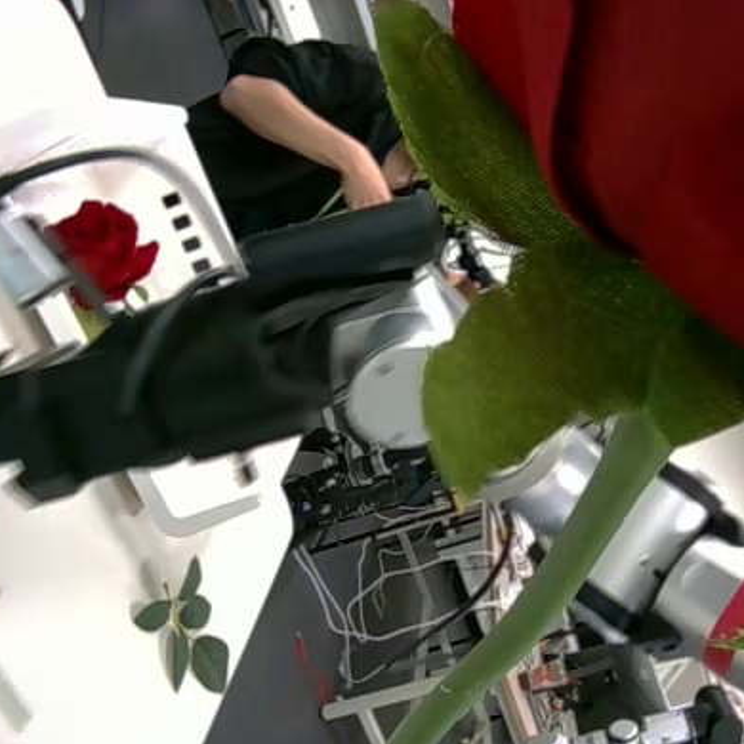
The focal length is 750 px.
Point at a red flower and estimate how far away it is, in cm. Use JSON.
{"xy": [105, 241], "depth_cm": 64.0}
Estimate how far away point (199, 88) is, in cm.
356.2
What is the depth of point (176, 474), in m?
0.763
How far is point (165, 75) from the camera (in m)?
3.169
